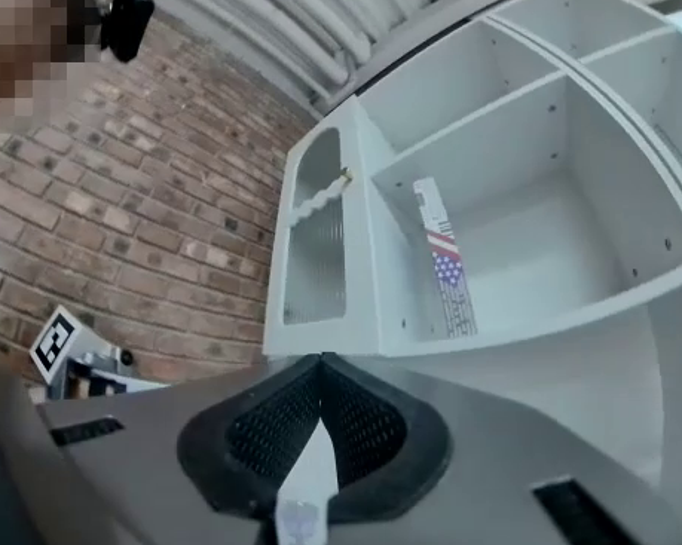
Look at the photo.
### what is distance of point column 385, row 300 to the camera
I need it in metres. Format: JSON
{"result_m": 0.332}

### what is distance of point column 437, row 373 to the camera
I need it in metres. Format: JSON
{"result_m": 0.491}

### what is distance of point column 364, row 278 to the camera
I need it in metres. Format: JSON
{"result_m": 0.337}

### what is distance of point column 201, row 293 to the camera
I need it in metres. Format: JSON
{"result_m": 0.499}

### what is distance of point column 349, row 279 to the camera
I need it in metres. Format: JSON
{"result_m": 0.352}

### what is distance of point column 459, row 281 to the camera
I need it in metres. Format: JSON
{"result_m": 0.280}

